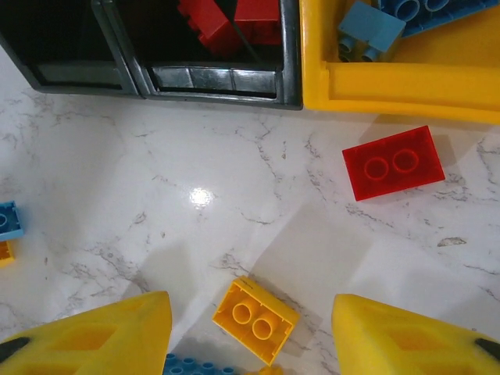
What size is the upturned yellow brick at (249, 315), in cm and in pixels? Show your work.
Real size ~ 4.7 cm
Edge pixels: (224, 297), (285, 341)
Size in the image = sqrt((285 - 224)**2 + (341 - 297)**2) = 75 px
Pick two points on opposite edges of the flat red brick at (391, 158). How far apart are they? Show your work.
Real size ~ 3.1 cm
Edge pixels: (385, 137), (400, 189)
Size in the image = sqrt((400 - 385)**2 + (189 - 137)**2) = 54 px
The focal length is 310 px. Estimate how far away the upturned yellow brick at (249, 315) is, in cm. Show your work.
Distance = focal length * real size / size in the image = 310 * 4.7 / 75 = 19.4 cm
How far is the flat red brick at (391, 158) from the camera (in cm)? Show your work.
Distance = focal length * real size / size in the image = 310 * 3.1 / 54 = 17.8 cm
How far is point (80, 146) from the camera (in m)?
0.287
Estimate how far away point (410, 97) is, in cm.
16.2
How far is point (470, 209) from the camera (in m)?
0.179
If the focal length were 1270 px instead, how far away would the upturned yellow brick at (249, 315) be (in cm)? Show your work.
Distance = focal length * real size / size in the image = 1270 * 4.7 / 75 = 79.6 cm
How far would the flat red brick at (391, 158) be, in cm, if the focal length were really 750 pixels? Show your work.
Distance = focal length * real size / size in the image = 750 * 3.1 / 54 = 43.1 cm
